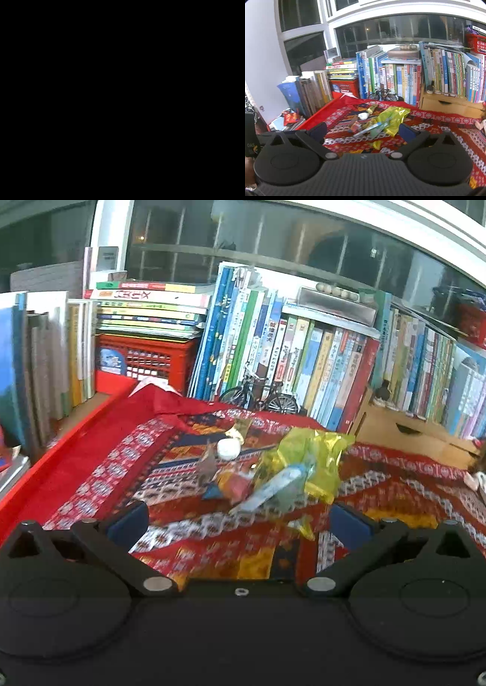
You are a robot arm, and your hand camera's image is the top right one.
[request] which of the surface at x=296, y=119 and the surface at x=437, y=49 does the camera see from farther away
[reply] The surface at x=296, y=119, it's more distant.
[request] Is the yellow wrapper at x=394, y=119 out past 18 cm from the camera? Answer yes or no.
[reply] yes
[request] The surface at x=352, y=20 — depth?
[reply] I'd say 67.1 cm.
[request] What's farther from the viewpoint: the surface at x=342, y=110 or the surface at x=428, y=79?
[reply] The surface at x=342, y=110 is deeper.
